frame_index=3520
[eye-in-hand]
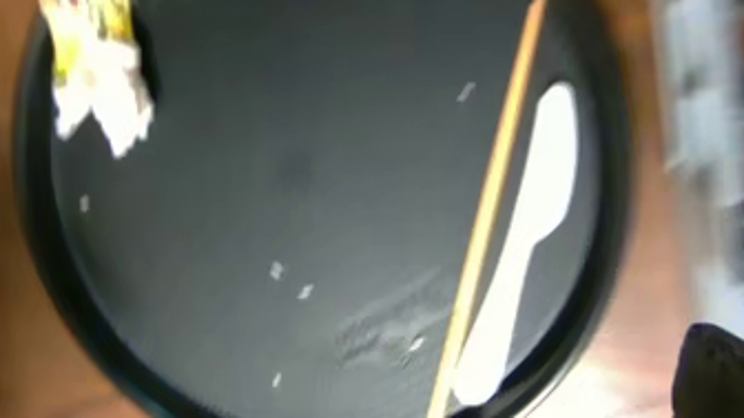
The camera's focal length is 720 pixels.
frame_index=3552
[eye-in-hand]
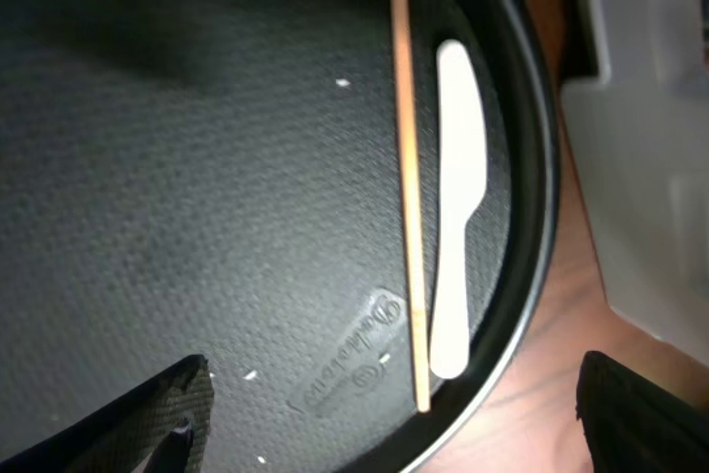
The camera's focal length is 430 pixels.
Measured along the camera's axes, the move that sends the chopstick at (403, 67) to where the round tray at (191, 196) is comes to 3.5 inches left, 2.1 inches down and 0.1 inches forward.
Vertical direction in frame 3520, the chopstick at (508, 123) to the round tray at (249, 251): down.
